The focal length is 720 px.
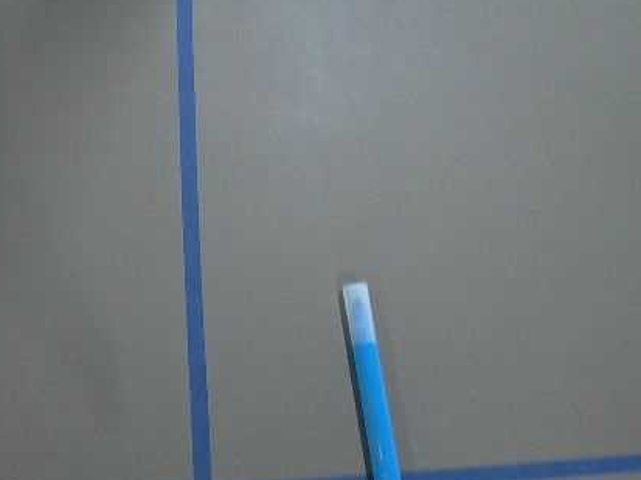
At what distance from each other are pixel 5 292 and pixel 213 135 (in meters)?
0.155

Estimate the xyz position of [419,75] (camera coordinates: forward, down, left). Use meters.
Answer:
(0.492, -0.111, -0.067)

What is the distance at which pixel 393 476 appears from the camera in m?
0.420

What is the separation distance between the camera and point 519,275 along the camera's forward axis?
48.1 centimetres

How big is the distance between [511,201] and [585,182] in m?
0.059

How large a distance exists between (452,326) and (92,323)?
220 mm

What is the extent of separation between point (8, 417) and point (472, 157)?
0.328 m

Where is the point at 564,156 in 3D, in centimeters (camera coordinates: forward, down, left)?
(50.9, -5.8, -16.6)

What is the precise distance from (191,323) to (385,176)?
15.7 cm

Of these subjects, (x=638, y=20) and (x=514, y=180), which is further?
(x=638, y=20)

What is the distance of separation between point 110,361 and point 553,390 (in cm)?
27.4

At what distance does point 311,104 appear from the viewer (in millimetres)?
467

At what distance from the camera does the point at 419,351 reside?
17.80 inches

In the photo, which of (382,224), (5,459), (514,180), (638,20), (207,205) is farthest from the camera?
(638,20)

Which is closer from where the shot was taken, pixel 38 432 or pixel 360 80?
pixel 38 432

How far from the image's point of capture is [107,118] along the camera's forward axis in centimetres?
43.0

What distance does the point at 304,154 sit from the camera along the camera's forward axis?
1.506 ft

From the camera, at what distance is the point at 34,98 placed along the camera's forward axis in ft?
1.379

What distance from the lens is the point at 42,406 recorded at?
1.271ft

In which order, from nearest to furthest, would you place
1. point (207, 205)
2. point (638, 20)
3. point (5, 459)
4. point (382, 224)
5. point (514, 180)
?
point (5, 459), point (207, 205), point (382, 224), point (514, 180), point (638, 20)

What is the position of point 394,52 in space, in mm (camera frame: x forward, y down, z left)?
(491, -127, -50)

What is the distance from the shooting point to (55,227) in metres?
0.408

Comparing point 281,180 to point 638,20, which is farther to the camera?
point 638,20
